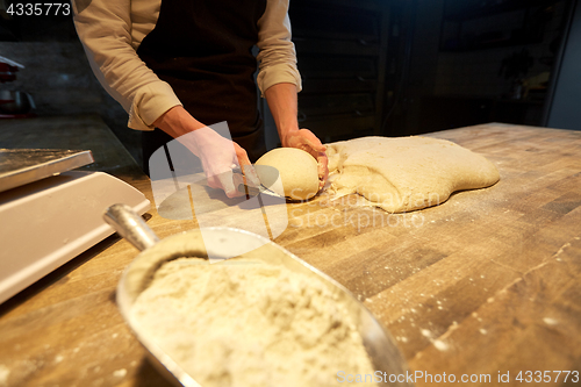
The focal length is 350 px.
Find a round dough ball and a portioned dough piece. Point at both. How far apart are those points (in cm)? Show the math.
Round dough ball: at (289, 172), depth ~ 74.4 cm
Portioned dough piece: at (407, 171), depth ~ 79.1 cm
Gap across the image ~ 26.9 cm
Depth gap = 79.1 - 74.4 = 4.7 cm
Total distance = sqrt(gap across the image**2 + depth gap**2) = sqrt(26.9**2 + 4.7**2) = 27.3 cm
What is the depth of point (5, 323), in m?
0.444
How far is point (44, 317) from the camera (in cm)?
45.1
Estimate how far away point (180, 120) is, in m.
0.744
